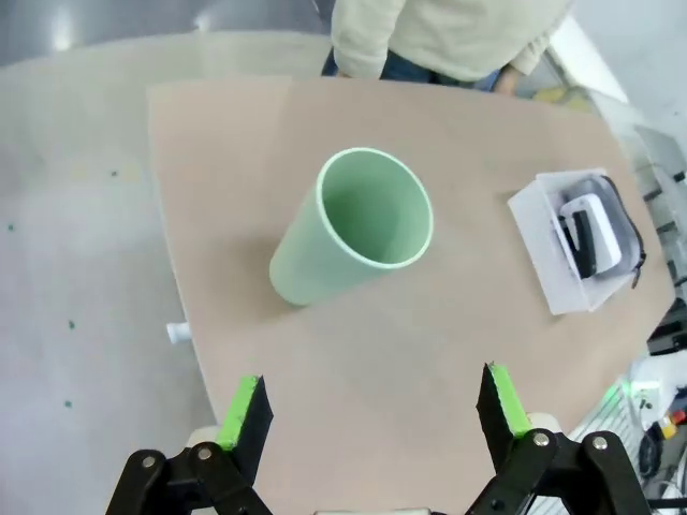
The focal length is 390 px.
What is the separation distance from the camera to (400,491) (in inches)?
14.42

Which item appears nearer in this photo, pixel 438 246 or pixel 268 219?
pixel 268 219

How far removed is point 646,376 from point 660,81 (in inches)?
123.36

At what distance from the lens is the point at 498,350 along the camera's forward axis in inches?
18.82

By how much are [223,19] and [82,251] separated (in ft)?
4.004

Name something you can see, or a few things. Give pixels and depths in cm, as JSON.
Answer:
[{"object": "cup", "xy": [354, 225], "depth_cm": 34.2}, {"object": "basket", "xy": [542, 269], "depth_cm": 54.1}]

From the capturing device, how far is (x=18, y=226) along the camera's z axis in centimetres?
91.9

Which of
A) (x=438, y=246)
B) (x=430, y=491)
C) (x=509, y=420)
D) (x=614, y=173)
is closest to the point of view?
(x=509, y=420)

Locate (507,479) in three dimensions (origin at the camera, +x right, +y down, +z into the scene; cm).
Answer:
(3.8, 4.9, 8.0)

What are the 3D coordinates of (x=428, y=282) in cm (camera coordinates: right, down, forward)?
(9.3, 0.8, 45.6)

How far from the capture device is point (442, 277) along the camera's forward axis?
0.468m

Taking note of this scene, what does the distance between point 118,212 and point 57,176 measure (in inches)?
10.98

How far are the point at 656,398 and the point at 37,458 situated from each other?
1.790 metres

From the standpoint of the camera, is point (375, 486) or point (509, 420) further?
point (375, 486)

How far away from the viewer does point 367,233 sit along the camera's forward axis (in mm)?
338

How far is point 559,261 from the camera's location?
0.508 metres

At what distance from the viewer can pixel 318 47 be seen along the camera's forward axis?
1.634m

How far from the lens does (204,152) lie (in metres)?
0.376
